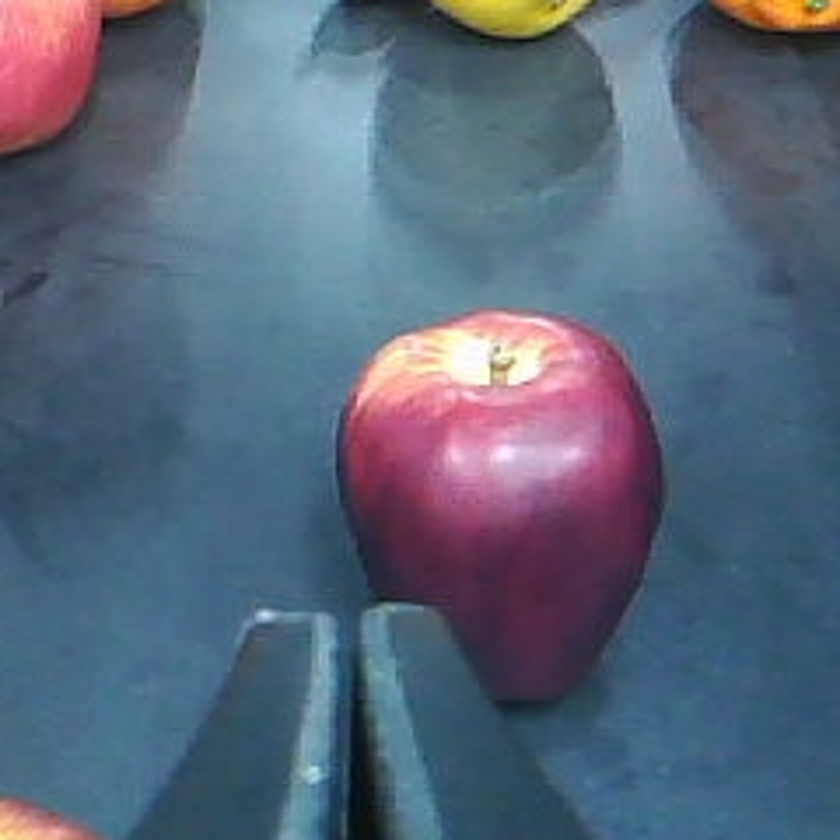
How much is the width of the bright red apple at (498, 442)?
7 cm.
At what distance from the camera does the bright red apple at (498, 442) appear?
36 cm.
